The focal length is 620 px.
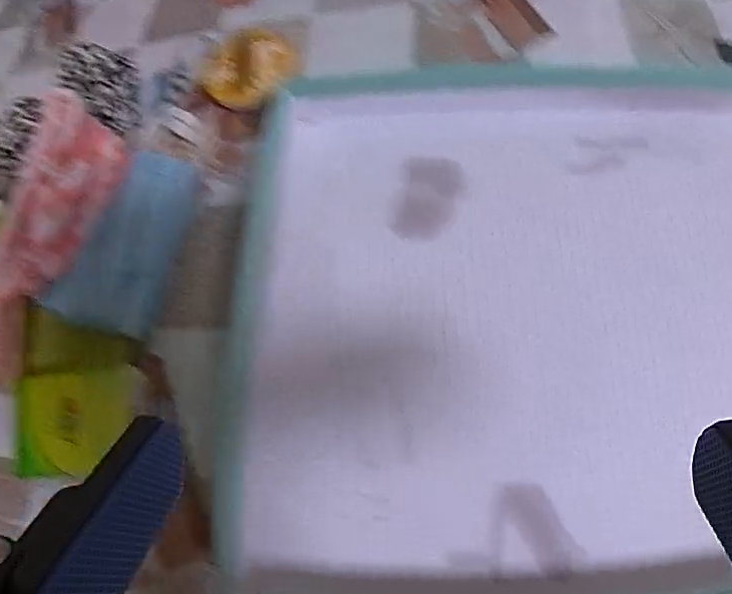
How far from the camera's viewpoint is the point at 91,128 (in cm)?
26.9

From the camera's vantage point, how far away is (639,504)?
0.210m

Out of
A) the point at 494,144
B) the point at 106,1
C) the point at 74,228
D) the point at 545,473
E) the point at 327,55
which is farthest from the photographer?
the point at 106,1

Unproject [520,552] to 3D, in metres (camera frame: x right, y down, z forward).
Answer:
(0.056, 0.097, 0.212)

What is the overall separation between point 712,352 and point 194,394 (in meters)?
0.223

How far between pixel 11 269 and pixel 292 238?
13.1 centimetres

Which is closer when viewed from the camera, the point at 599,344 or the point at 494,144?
the point at 599,344

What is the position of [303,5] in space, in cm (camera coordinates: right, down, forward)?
(-4.3, -18.3, 35.8)

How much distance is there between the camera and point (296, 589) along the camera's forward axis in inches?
8.70

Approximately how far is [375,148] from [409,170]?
0.022 m

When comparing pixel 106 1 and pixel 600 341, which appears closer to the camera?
pixel 600 341

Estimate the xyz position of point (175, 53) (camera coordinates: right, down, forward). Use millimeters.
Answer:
(-125, -152, 360)

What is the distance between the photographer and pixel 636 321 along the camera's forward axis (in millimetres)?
240

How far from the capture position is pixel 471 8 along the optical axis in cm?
33.2

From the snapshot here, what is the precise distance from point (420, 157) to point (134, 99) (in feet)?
0.585

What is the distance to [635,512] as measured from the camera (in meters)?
0.210

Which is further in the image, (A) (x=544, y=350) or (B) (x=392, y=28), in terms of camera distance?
(B) (x=392, y=28)

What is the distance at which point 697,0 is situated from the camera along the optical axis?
312 mm

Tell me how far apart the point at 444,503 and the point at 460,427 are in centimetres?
3.1

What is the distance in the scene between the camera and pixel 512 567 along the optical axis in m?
0.210

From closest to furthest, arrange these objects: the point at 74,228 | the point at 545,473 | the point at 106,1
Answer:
the point at 545,473 < the point at 74,228 < the point at 106,1

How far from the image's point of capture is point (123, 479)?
8.9 cm

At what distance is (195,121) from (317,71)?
0.247 feet
